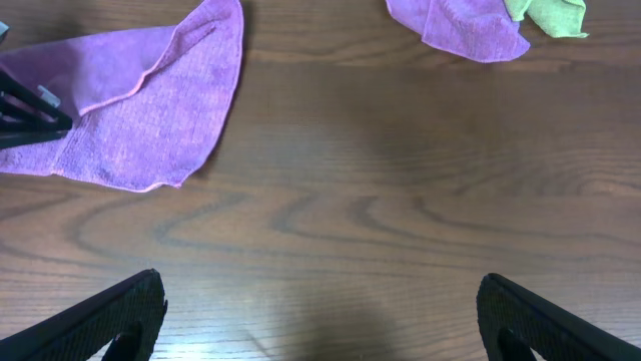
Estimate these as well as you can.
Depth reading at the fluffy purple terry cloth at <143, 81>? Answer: 41.2 cm.
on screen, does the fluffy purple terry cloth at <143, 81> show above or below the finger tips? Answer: Above.
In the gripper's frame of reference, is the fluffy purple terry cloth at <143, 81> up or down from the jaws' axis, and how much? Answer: 1.3 cm up.
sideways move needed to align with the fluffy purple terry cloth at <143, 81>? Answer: 22.4 cm left.
